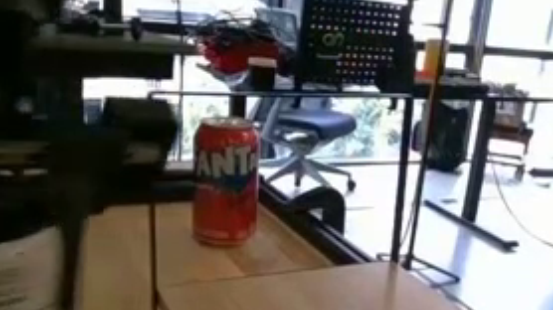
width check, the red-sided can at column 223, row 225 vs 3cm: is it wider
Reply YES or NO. YES
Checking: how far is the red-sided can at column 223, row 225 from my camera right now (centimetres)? 64.2cm from the camera.
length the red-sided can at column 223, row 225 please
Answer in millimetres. 126mm or so.
